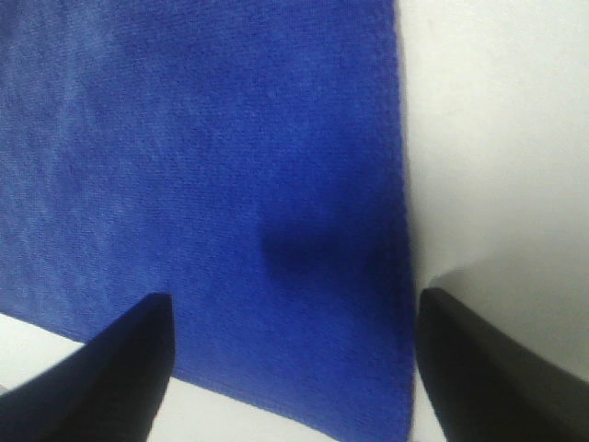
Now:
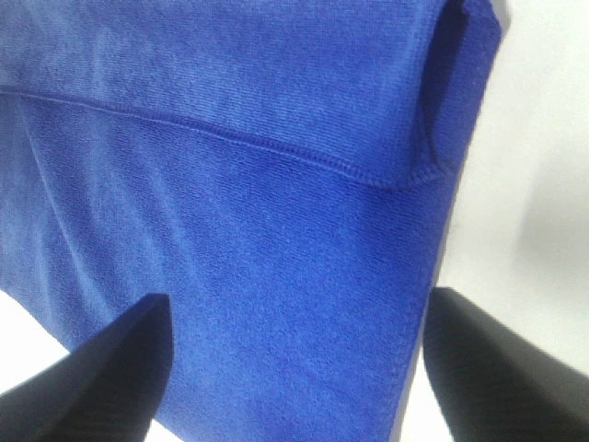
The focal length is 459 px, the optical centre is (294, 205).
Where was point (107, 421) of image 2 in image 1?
on the gripper
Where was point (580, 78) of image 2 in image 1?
out of view
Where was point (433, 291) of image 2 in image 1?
on the gripper
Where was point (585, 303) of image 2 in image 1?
out of view
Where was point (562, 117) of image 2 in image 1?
out of view
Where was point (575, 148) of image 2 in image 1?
out of view
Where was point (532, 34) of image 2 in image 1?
out of view
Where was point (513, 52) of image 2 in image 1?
out of view
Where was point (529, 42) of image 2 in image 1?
out of view
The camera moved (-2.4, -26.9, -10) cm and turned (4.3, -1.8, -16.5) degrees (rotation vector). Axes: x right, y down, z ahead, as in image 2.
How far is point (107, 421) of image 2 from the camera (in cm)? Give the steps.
Match in image 1: it moves with the camera, so can't triangulate
Depth by eye ≈ 8.3 cm
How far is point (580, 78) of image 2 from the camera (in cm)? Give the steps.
Match in image 1: out of view, so can't triangulate
Depth by eye ≈ 14.5 cm
